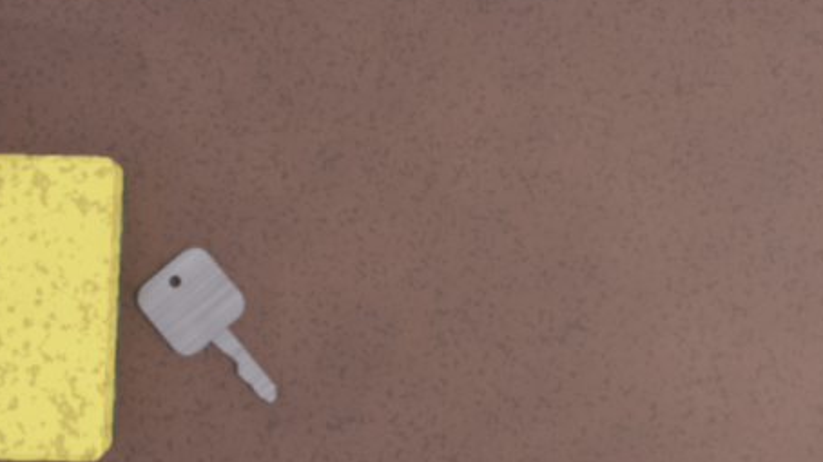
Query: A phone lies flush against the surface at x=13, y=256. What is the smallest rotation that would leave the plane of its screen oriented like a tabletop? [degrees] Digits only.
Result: 0
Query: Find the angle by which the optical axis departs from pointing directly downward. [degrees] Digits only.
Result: 7
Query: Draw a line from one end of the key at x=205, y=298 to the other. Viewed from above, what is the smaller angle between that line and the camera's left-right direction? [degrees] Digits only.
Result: 49
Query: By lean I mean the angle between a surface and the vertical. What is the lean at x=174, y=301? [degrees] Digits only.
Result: 90
